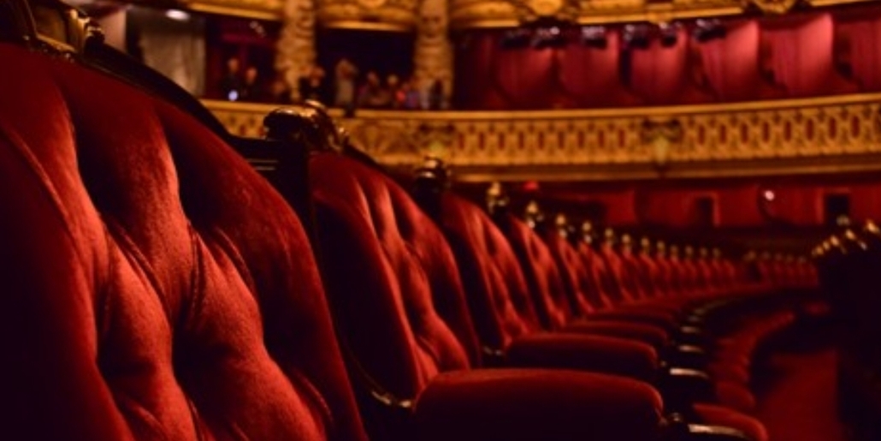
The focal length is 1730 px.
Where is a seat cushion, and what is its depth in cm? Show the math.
Pixel: (585, 354)
Edge pixels: (509, 348), (657, 360)
Apparent size = sqrt((657 - 509)^2 + (360 - 348)^2) = 148 px
Physical size: about 42.6 cm
Depth = focal length * physical size / apparent size = 1730 * 42.6 / 148 = 498.0 cm
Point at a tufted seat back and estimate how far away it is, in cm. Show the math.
Pixel: (389, 277)
Edge pixels: (331, 152), (434, 377)
Apparent size = sqrt((434 - 331)^2 + (377 - 152)^2) = 247 px
Physical size: about 58.4 cm
Depth = focal length * physical size / apparent size = 1730 * 58.4 / 247 = 409.0 cm
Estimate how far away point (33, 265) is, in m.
2.750
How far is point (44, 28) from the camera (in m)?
3.090
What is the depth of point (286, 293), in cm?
343.0
